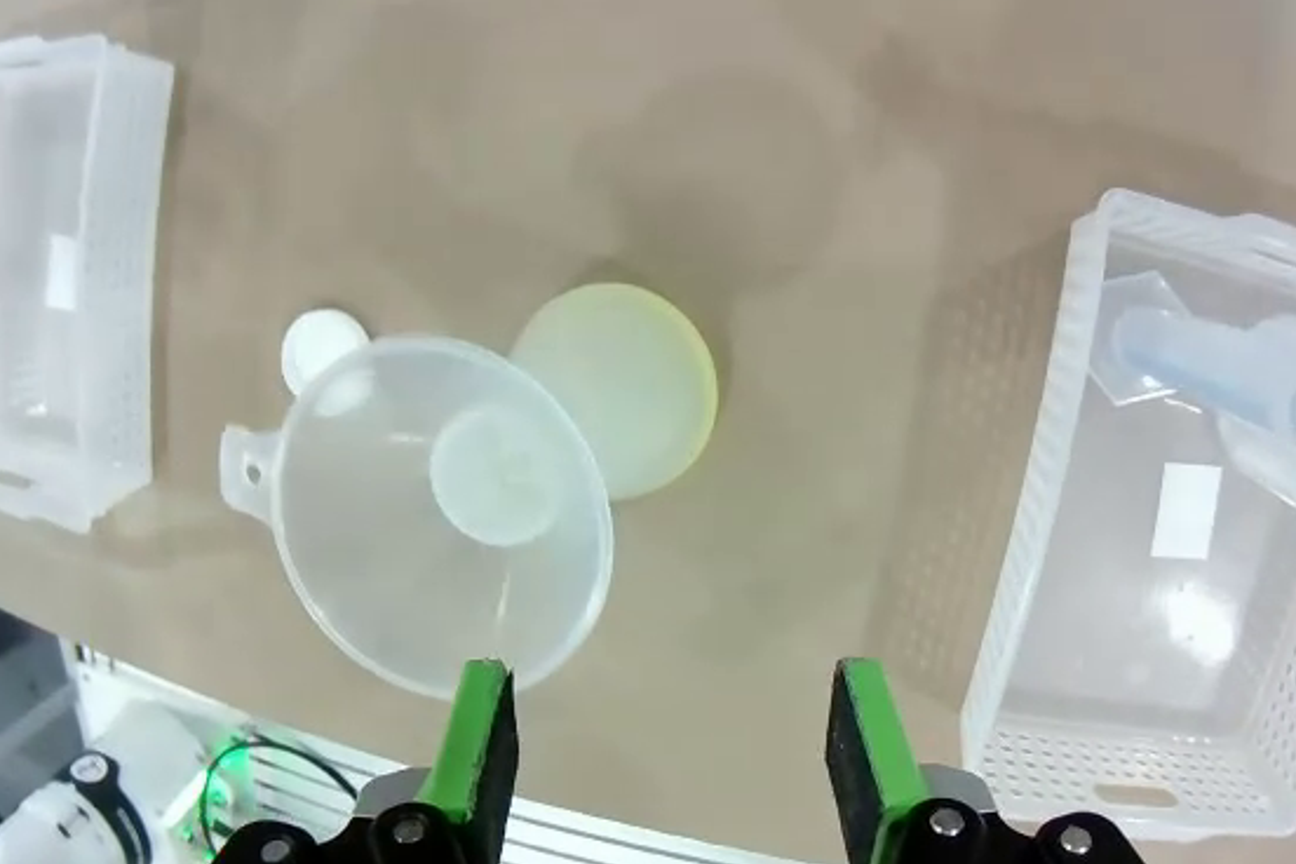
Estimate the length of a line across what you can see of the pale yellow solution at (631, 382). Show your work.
Actual size: about 10.1 cm
Opposite edges: (566, 292), (690, 463)
Size in the image = sqrt((690 - 566)^2 + (463 - 292)^2) = 211 px
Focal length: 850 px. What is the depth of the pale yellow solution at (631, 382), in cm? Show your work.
Distance = focal length * actual size / size in the image = 850 * 10.1 / 211 = 40.7 cm
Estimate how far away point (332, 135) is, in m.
0.411
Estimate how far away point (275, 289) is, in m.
0.442
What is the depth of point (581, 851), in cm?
68.1
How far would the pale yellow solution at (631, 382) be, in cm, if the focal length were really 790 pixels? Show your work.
Distance = focal length * actual size / size in the image = 790 * 10.1 / 211 = 37.8 cm
